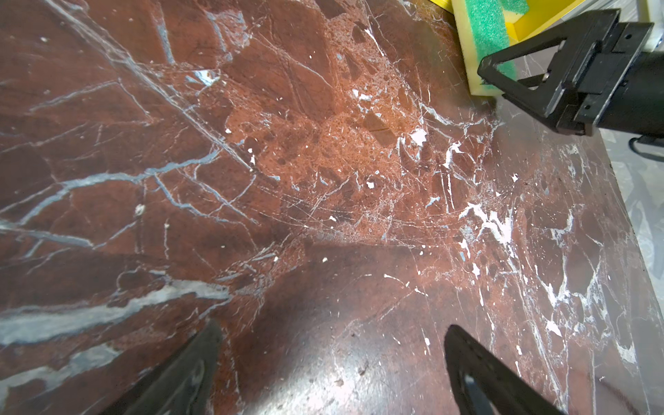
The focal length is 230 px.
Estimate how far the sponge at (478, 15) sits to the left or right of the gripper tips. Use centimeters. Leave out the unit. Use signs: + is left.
-17.3
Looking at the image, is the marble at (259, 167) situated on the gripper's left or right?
left
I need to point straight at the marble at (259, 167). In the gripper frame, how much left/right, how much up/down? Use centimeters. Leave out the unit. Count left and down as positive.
[4.2, -4.4]
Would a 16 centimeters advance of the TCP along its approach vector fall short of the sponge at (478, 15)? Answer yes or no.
yes
